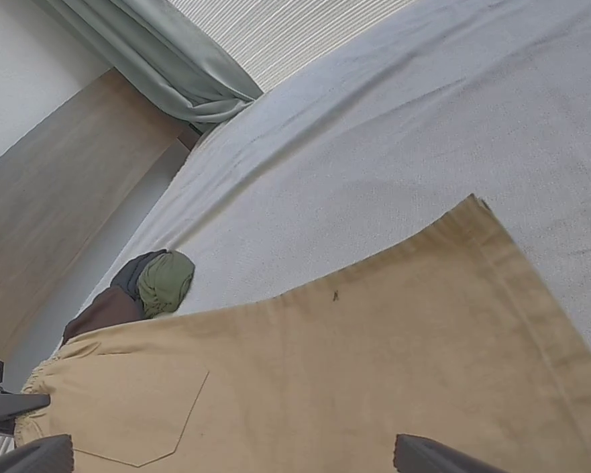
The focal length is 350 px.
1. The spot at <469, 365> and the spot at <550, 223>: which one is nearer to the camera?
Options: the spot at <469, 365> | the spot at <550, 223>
the spot at <469, 365>
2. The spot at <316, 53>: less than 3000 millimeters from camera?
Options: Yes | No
Yes
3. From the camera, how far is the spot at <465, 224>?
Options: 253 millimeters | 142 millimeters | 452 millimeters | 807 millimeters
253 millimeters
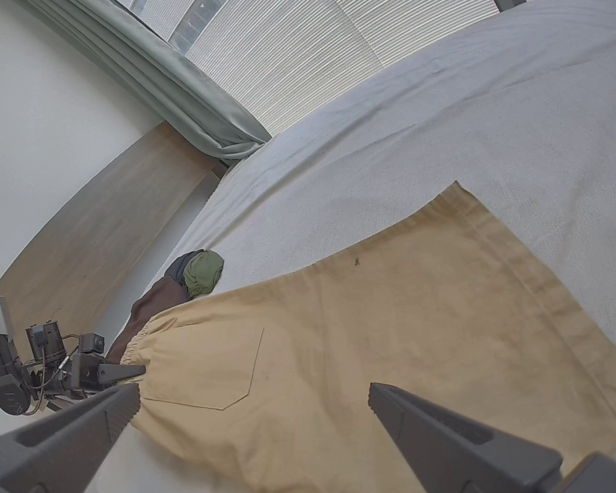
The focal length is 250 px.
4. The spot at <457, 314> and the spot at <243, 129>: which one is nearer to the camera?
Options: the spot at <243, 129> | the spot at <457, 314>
the spot at <457, 314>
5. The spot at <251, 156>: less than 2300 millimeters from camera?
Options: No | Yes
Yes
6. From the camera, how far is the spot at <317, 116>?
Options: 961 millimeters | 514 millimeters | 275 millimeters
961 millimeters
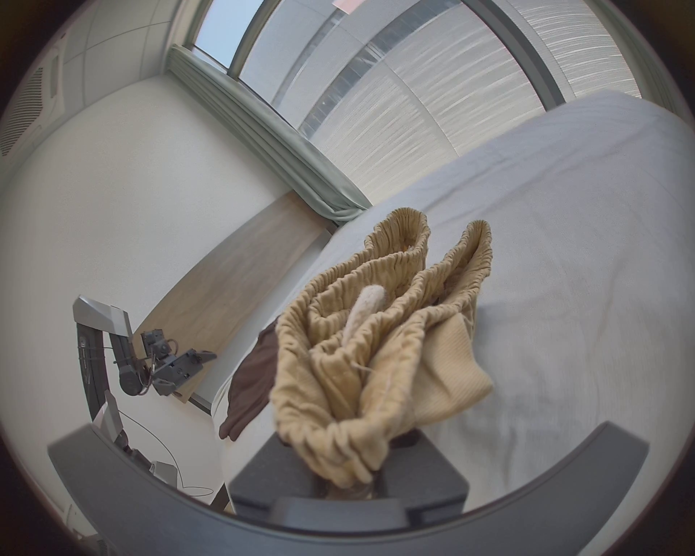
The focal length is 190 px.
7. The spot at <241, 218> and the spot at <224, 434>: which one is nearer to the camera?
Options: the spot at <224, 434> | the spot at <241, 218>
the spot at <224, 434>
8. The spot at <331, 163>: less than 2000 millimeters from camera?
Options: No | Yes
Yes
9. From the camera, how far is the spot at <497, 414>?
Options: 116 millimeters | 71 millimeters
116 millimeters
